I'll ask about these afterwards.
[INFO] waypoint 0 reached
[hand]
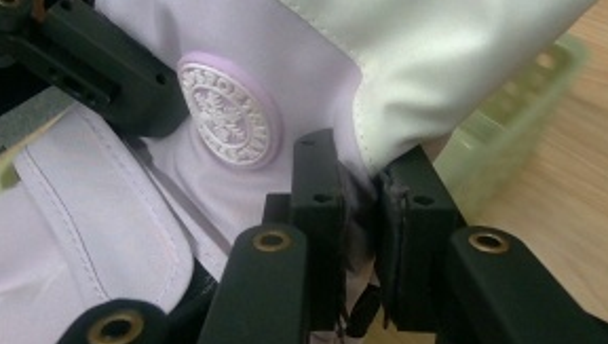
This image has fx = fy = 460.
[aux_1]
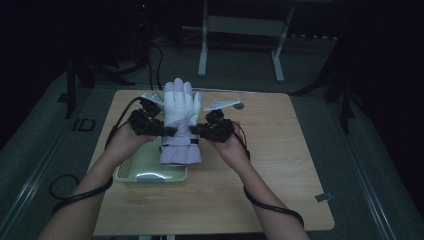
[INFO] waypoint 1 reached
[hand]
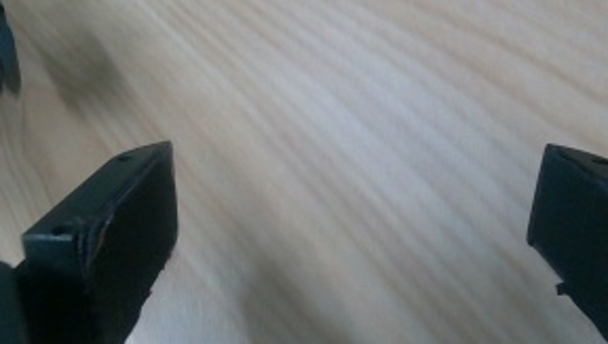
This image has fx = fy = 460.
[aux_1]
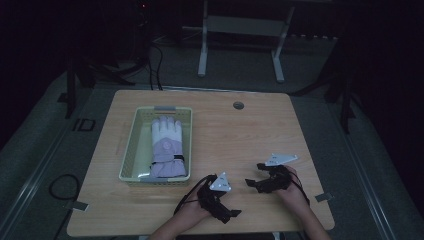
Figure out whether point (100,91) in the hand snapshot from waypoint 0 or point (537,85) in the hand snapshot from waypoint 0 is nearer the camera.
Of point (537,85) in the hand snapshot from waypoint 0 and point (100,91) in the hand snapshot from waypoint 0, the camera is closer to point (100,91) in the hand snapshot from waypoint 0.
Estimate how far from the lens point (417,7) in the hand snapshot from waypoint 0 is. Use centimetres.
Point (417,7) in the hand snapshot from waypoint 0 appears at a camera distance of 8.4 cm.
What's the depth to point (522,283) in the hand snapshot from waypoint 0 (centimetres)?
Along the camera's viewing axis, point (522,283) in the hand snapshot from waypoint 0 is 6.3 cm out.
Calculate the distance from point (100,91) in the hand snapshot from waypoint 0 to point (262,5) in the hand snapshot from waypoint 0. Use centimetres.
The direct distance between point (100,91) in the hand snapshot from waypoint 0 and point (262,5) in the hand snapshot from waypoint 0 works out to 3.9 cm.
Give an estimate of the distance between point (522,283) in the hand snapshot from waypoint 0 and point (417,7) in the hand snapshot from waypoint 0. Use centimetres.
Taking depth into account, point (522,283) in the hand snapshot from waypoint 0 and point (417,7) in the hand snapshot from waypoint 0 are 5.1 cm apart.
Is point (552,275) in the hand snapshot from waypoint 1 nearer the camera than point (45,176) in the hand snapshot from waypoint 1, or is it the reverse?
Between point (45,176) in the hand snapshot from waypoint 1 and point (552,275) in the hand snapshot from waypoint 1, the nearer to the camera turns out to be point (552,275) in the hand snapshot from waypoint 1.
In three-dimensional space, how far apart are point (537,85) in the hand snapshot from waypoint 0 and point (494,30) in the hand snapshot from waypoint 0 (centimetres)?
The segment joining point (537,85) in the hand snapshot from waypoint 0 and point (494,30) in the hand snapshot from waypoint 0 has a length of 20.4 cm.
